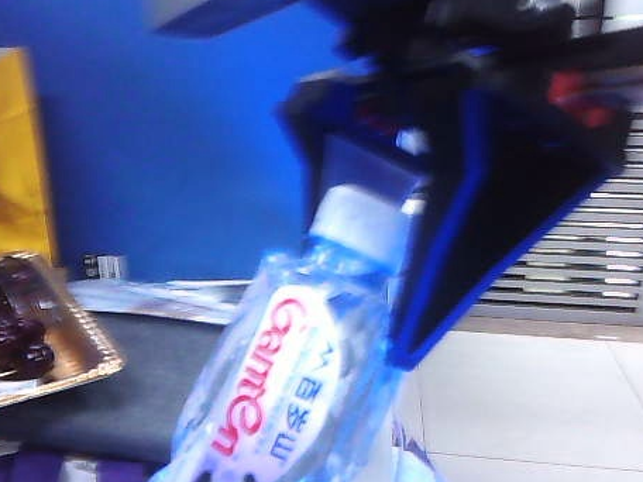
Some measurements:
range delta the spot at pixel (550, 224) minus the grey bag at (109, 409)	-30.1 cm.
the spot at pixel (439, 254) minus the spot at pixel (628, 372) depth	-165.6 cm.
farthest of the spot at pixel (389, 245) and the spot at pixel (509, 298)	The spot at pixel (509, 298).
